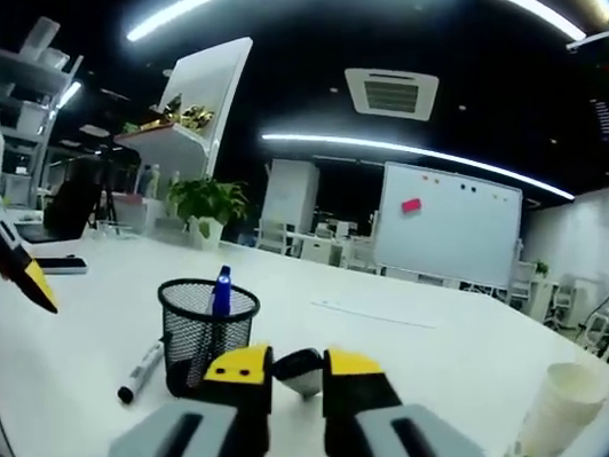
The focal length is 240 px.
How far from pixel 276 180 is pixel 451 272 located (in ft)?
15.978

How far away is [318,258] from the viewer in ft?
10.591

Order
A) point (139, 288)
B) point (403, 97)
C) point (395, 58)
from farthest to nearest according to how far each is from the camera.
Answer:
point (403, 97), point (395, 58), point (139, 288)

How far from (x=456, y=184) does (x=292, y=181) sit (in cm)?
455.5

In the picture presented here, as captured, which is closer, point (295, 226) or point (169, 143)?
point (169, 143)

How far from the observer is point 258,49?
6.650 feet

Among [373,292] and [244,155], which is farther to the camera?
[244,155]

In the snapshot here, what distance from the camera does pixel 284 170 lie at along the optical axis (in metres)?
5.532

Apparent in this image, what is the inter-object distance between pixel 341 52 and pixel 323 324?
8.002 feet

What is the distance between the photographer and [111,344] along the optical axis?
0.609 ft

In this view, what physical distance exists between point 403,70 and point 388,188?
1595 millimetres

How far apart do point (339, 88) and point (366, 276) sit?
2.461 m

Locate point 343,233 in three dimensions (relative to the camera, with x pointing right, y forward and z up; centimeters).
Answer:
(87.3, 529.0, -10.0)

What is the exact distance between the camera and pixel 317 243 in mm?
3243

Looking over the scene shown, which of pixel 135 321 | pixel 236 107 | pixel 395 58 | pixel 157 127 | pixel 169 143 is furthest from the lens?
pixel 236 107

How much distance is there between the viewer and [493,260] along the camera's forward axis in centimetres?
103.1

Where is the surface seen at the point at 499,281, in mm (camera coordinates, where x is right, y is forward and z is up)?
(1099, 1004, -290)

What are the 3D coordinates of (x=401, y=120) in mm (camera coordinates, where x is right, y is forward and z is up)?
(1357, 2949, 1508)

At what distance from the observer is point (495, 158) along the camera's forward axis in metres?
2.918

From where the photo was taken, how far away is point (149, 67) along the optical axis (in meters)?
2.204

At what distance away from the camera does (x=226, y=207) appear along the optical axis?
3.105ft

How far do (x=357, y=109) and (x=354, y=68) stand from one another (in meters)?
0.651

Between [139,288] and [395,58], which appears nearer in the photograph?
[139,288]
